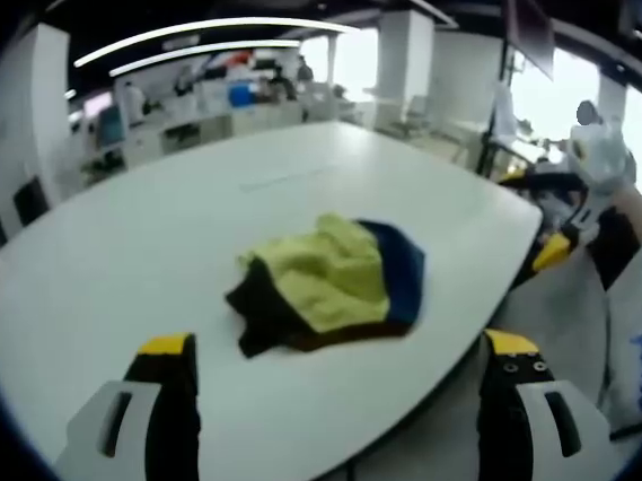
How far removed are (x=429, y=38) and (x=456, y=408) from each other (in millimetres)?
5315

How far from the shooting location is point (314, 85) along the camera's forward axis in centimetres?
237.7

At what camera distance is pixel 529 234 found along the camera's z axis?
449 mm

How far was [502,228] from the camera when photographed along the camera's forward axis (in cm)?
46.8

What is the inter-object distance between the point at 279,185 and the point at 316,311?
40.5 cm

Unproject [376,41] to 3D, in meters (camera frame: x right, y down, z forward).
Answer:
(1.048, -4.034, 3.534)

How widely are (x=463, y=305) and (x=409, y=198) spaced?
329mm

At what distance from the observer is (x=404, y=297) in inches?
11.84

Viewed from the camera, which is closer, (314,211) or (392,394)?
(392,394)

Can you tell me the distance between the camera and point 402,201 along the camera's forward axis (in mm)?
551

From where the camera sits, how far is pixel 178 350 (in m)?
0.081

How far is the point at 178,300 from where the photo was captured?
0.315 m

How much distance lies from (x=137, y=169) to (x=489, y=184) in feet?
4.602

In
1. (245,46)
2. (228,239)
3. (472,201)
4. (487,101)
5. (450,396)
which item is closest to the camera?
(450,396)

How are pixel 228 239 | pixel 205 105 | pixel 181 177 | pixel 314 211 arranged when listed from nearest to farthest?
1. pixel 228 239
2. pixel 314 211
3. pixel 181 177
4. pixel 205 105

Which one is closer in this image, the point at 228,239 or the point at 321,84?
the point at 228,239

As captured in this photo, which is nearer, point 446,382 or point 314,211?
point 446,382

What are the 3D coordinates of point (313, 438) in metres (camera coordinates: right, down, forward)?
(-0.012, 0.200, 0.182)

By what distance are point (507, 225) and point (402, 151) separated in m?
0.526

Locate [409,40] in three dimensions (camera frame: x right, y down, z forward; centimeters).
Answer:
(150.1, -356.6, 294.6)

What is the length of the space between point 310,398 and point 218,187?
22.15 inches

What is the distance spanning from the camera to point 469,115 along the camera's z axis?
3.542 m

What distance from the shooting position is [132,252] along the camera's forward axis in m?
0.393
